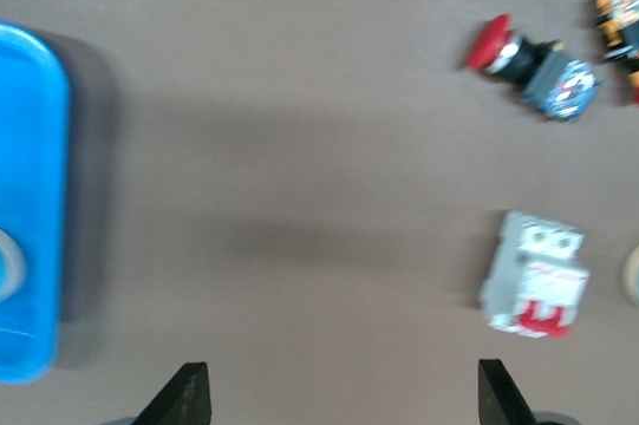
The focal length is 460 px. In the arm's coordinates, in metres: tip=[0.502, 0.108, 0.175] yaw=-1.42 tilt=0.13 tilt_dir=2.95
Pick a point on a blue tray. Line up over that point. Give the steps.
Blue tray: at (31, 87)
Going straight down, the gripper lands at: (367, 224)
Offset right in the picture: about -0.233 m
Offset up in the picture: about 0.101 m
Picture right, in the arm's axes = (cos(yaw), sin(yaw)) = (cos(-1.42), sin(-1.42)) = (0.150, -0.989)
Picture up, in the arm's axes = (-sin(yaw), cos(yaw)) = (0.989, 0.150)
Move = offset right * picture right + offset up * picture up = -0.233 * (0.150, -0.989) + 0.101 * (0.989, 0.150) = (0.065, 0.246) m
New position = tip + move = (0.502, 0.108) + (0.065, 0.246) = (0.567, 0.354) m
Distance to move = sqrt(0.065^2 + 0.246^2) = 0.254 m
Lined up already (within 0.02 m)? 0.254 >= 0.02, so no
